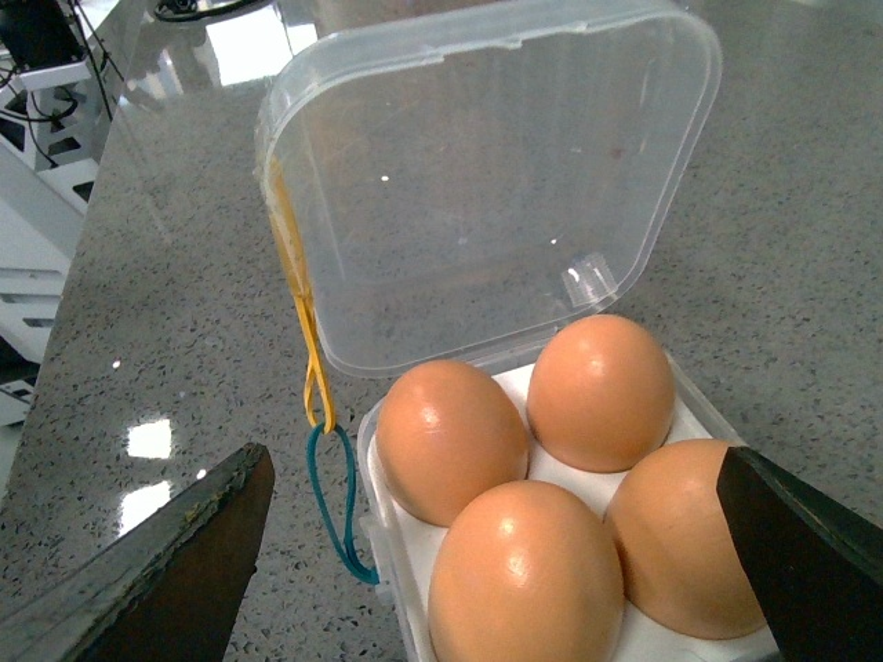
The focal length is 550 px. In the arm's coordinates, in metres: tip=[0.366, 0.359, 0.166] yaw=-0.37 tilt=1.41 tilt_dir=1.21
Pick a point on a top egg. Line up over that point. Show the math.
Top egg: at (602, 379)
Going straight down, the gripper lands at: (488, 525)
Gap right in the image ~ 0.032 m
Gap up in the image ~ 0.041 m
Image right, in the arm's axes = (cos(yaw), sin(yaw)) = (cos(-0.37), sin(-0.37)) = (0.932, -0.362)
Image up, in the arm's axes = (-sin(yaw), cos(yaw)) = (0.362, 0.932)
Move = gap right * image right + gap up * image up = 0.032 * (0.932, -0.362) + 0.041 * (0.362, 0.932) = (0.045, 0.027) m
Target = tip + move = (0.366, 0.359) + (0.045, 0.027) = (0.411, 0.386) m
Length of the move = sqrt(0.045**2 + 0.027**2) = 0.052 m
Lined up already (within 0.02 m)? 0.052 >= 0.02, so no
